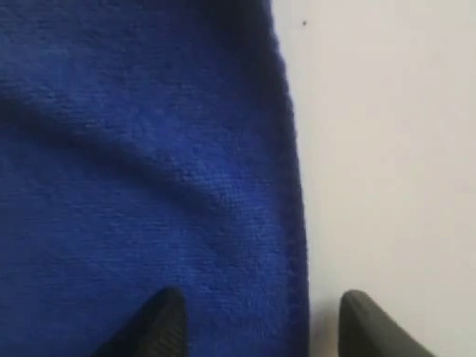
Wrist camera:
In this wrist-cam shot, should you move up or down to point straight at the blue towel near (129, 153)?
Up.
what's the forward distance to the blue towel from the fingertips along the gripper's pointing direction
Report lengths in cm. Roughly is fine.
1 cm.
Should you shift left or right to be lined up with the blue towel?
Left.
